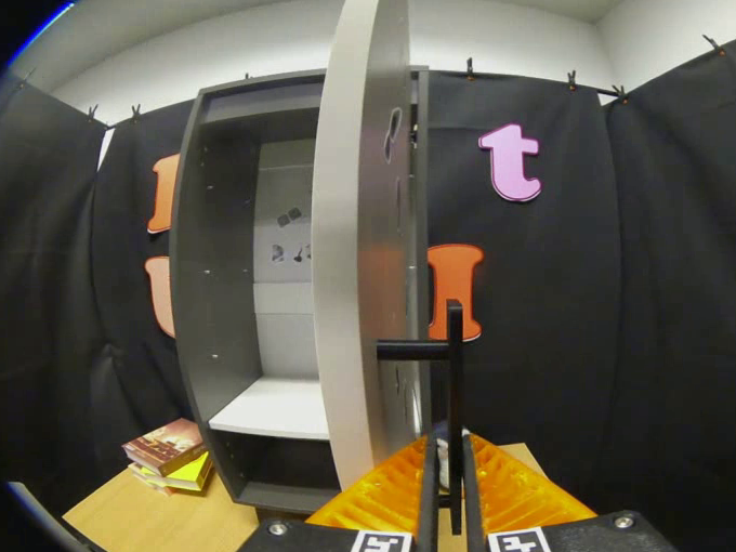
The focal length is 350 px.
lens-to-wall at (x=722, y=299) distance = 56.2 cm
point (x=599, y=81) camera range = 94.4 cm
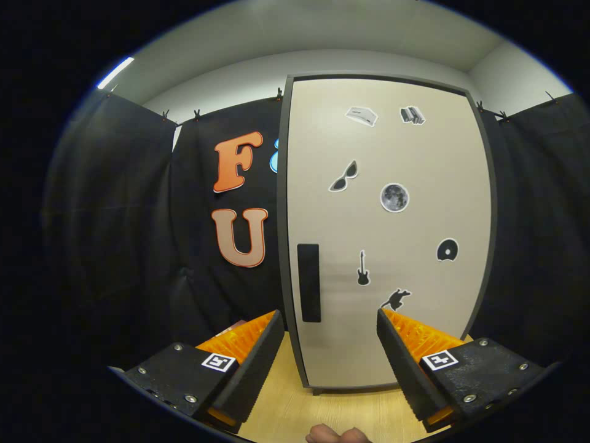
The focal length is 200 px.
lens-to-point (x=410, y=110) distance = 24.9 cm
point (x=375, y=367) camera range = 29.3 cm
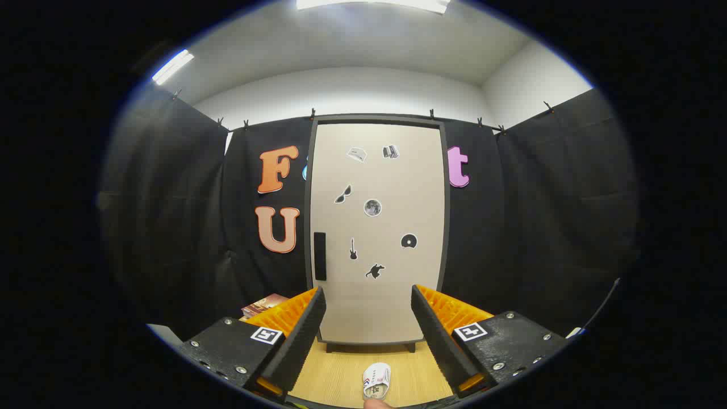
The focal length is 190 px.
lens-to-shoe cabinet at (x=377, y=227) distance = 46.0 cm
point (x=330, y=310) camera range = 46.3 cm
